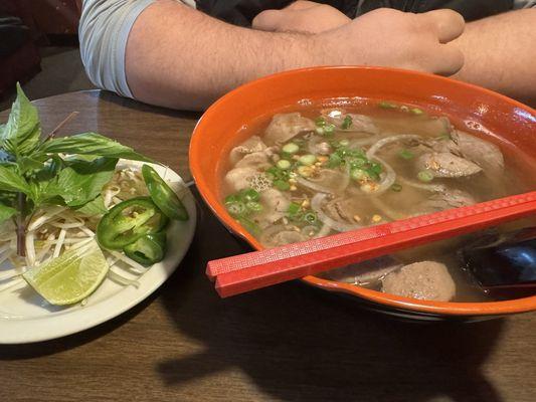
For this image, determine the depth of the sliced beef at (447, 165).
Looks like 416 millimeters.
The spot at (336, 202): how much farther than the meatball at (421, 281)?
Depth difference is 62 millimeters.
Is the spot at (282, 138) farther from the camera than the lime peel at (69, 274), or is it the other way around?
The spot at (282, 138) is further.
What's the depth to the spot at (285, 177)?
About 411 millimeters.
i need the depth for the spot at (256, 64)
The camera is 501 millimeters from the spot at (256, 64).
